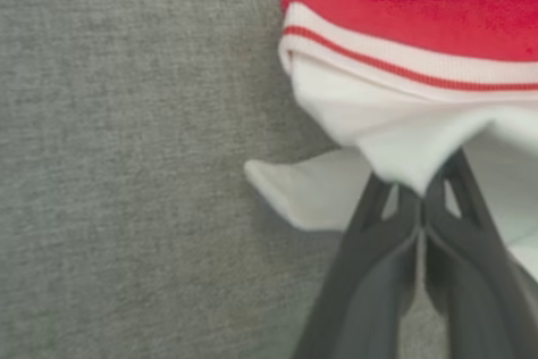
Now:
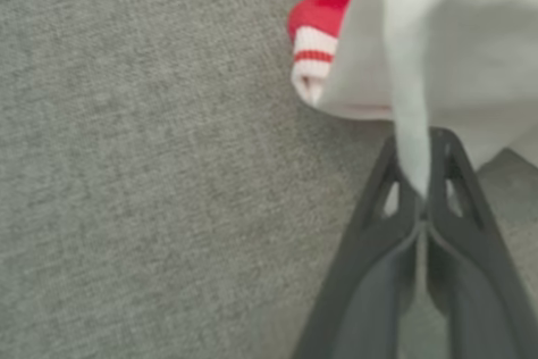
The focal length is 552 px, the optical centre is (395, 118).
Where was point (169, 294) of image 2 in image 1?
[135, 205]
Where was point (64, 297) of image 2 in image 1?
[39, 189]
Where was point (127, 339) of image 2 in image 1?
[92, 235]
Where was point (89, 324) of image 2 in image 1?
[59, 217]
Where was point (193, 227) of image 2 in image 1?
[164, 151]
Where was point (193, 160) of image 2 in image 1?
[173, 92]
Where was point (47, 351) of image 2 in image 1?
[18, 233]
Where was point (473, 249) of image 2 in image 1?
on the gripper
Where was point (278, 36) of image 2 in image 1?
out of view
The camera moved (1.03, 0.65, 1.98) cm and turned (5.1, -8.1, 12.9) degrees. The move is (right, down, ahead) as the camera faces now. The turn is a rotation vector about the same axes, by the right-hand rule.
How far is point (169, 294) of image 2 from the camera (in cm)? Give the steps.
Match in image 1: (135, 205)
Lens distortion: small
With the camera's turn undone = (135, 205) rotated by (-5.1, 8.1, -12.9) degrees = (250, 296)
Shift in x = 250 - 169 = 81 px
Pixels from centre = 250 - 395 = -145 px
Depth = (focal length * move right - pixels from centre * move ahead) / shift = (552 * 1.03 - (-145) * 1.98) / 81 = (568.56 - (-287.1)) / 81 = 855.66 / 81 = 10.6 cm
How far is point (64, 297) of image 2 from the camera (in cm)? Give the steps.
Match in image 1: (39, 189)
Lens distortion: too large to triangulate
Estimated depth: about 10.4 cm
